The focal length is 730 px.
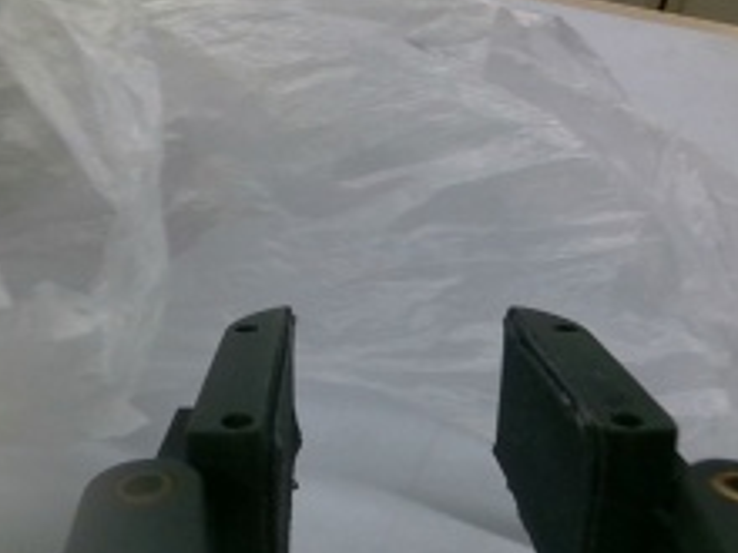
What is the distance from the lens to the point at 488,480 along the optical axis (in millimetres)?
188

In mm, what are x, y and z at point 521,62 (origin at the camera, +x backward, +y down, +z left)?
(-202, -57, -41)

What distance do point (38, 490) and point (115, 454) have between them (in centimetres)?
2.1

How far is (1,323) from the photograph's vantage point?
0.426 feet

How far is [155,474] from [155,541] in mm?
10

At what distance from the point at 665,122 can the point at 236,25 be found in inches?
8.21

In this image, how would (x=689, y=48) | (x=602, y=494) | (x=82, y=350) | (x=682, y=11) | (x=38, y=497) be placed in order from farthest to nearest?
1. (x=682, y=11)
2. (x=689, y=48)
3. (x=38, y=497)
4. (x=82, y=350)
5. (x=602, y=494)

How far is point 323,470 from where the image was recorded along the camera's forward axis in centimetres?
19.0

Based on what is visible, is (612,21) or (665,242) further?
(612,21)

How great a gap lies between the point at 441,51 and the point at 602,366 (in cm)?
13.0

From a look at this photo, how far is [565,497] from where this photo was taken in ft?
0.260

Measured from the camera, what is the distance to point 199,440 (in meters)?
0.070

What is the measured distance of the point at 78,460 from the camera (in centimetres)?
19.1

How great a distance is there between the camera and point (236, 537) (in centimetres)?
7.0

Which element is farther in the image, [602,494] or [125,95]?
[125,95]

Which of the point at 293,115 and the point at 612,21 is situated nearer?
the point at 293,115

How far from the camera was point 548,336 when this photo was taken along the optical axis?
0.095 metres

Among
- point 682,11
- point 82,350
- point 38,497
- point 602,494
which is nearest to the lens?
point 602,494

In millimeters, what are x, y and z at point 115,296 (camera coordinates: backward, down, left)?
(-151, 4, 53)

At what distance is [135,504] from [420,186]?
137 mm

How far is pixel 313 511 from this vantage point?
181 mm

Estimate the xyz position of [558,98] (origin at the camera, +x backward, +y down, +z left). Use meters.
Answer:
(-0.201, -0.047, -0.050)

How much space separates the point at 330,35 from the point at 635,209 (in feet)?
0.293
